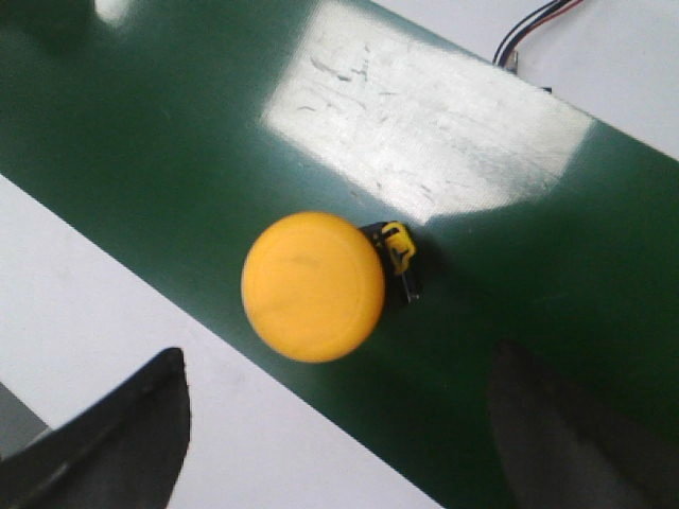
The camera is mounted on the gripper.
The true width of the yellow button is 3.9 cm.
Relative to the camera, the yellow button sits at a depth of 13.5 cm.
